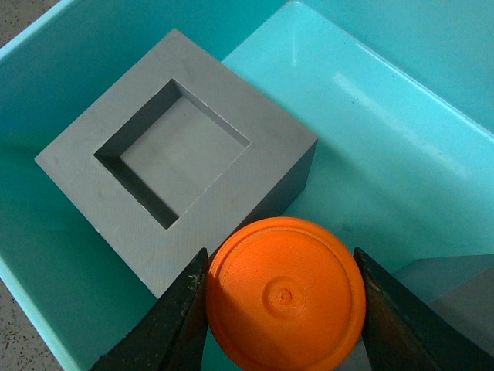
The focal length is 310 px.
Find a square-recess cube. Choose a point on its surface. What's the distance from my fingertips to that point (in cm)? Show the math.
Where the fingertips would meet: at (272, 258), depth ≈ 10.0 cm
Square-recess cube: at (182, 156), depth ≈ 14.3 cm
Ahead = object depth − fingertip depth = 14.3 − 10.0 = 4.3 cm
Right of the fingertips ≈ -3.8 cm
Down from the fingertips ≈ -3.8 cm
Distance = √(ahead² + right² + down²) = √(4.3² + (-3.8)² + (-3.8)²) = 6.9 cm
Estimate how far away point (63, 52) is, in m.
0.143
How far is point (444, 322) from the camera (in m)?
0.068
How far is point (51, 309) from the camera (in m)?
0.104
